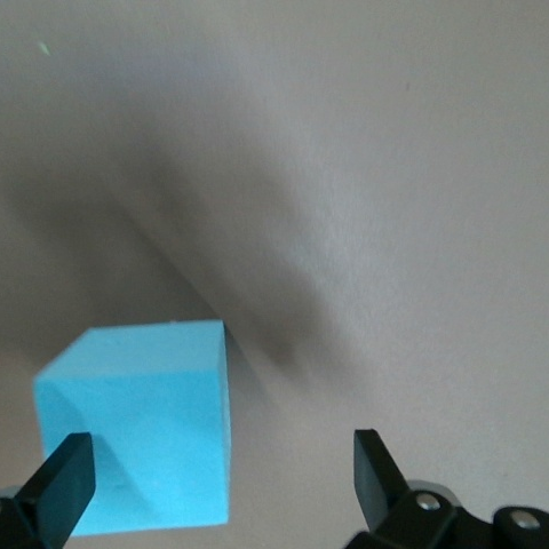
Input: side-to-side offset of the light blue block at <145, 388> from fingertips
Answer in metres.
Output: 0.024 to the left
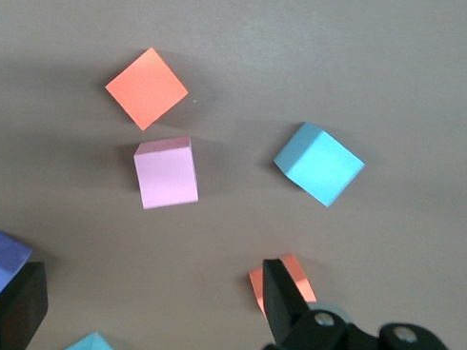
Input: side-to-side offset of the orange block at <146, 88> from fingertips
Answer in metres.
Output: 0.020 to the left
